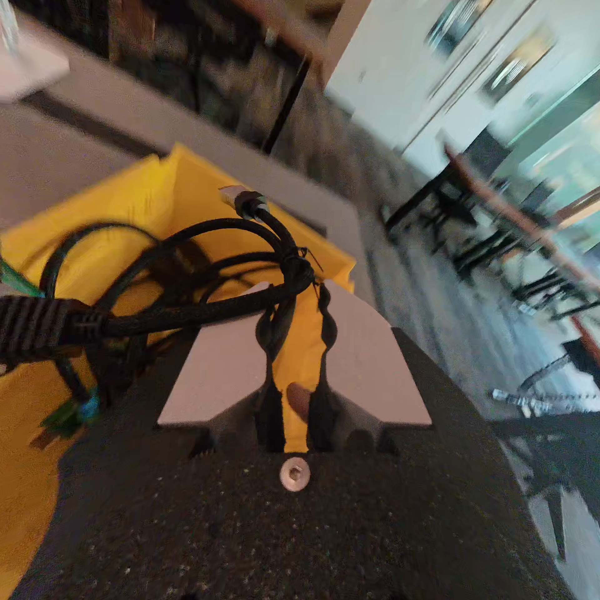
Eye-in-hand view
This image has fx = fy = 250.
z offset point (172, 201) from point (134, 211) (m) ... 0.053
larger camera distance point (331, 327) or the yellow bin at (113, 207) ... yellow bin at (113, 207)
point (329, 182) distance from lens (m) ... 2.303
